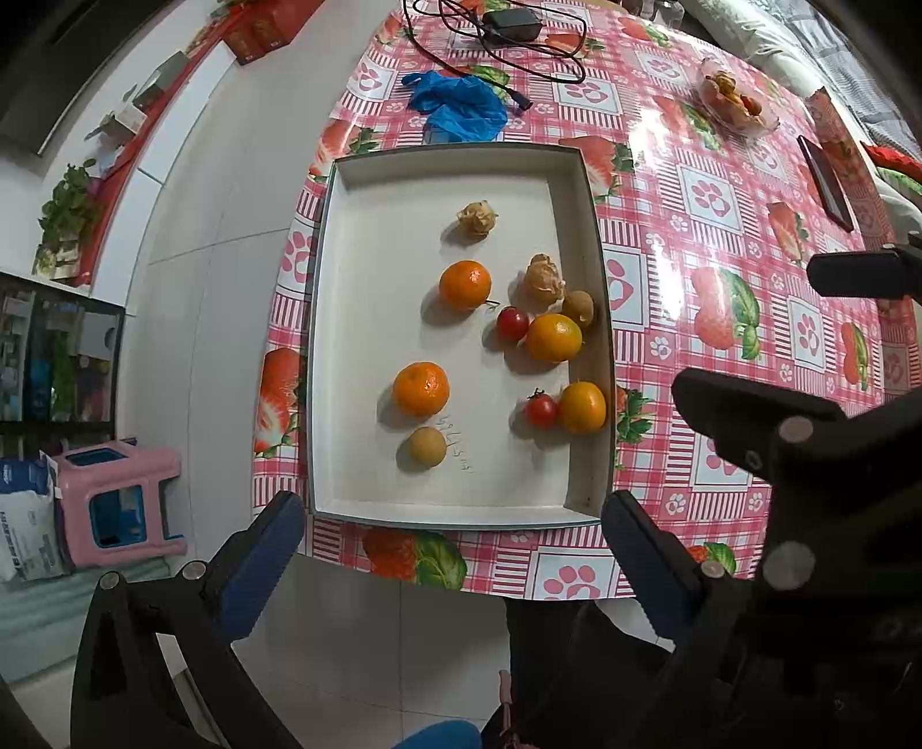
0.09 m: is the small orange at column 420, row 386 wider than that?
=> No.
How far are the small orange at column 420, row 386 and the blue plastic bag at column 462, row 108 from each other, in m?
=> 0.274 m.
closer one? the small orange at column 420, row 386 / the blue plastic bag at column 462, row 108
=> The small orange.
What's the camera depth reading for the white tray, in m?
=> 0.265 m.
